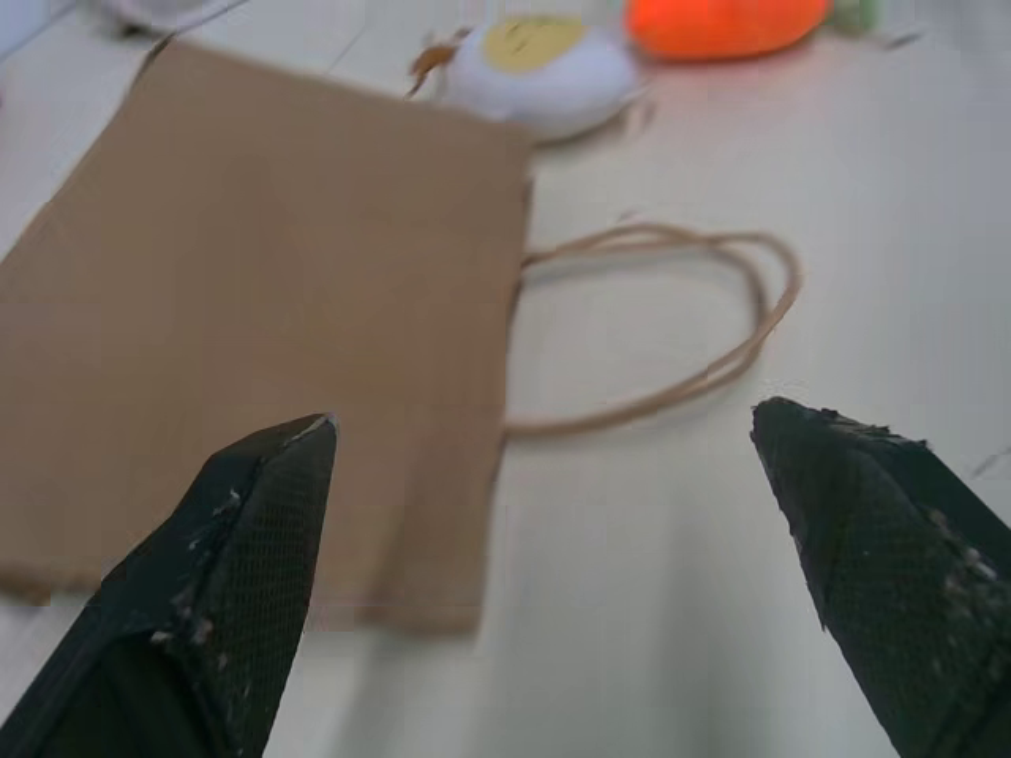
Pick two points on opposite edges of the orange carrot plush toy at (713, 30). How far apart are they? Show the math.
Physical size ≈ 9.7 cm
Edges: (629, 30), (812, 30)
Size in the image = 812 - 629 = 183 px
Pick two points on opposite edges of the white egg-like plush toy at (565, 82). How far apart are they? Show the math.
Physical size ≈ 8.6 cm
Edges: (461, 41), (625, 106)
Size in the image = √((625 - 461)² + (106 - 41)²) = 176 px
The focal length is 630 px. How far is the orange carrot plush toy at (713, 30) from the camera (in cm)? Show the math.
Distance from the camera = focal length × physical size / size in the image = 630 × 9.7 / 183 = 33.4 cm
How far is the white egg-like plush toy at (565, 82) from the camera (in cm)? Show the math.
Distance from the camera = focal length × physical size / size in the image = 630 × 8.6 / 176 = 30.8 cm
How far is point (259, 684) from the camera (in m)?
0.069
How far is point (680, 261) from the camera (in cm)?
24.8
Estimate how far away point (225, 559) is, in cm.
6.3
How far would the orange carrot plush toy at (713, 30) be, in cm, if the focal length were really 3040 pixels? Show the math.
Distance from the camera = focal length × physical size / size in the image = 3040 × 9.7 / 183 = 161.1 cm
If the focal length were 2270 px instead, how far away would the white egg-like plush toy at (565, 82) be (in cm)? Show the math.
Distance from the camera = focal length × physical size / size in the image = 2270 × 8.6 / 176 = 110.9 cm
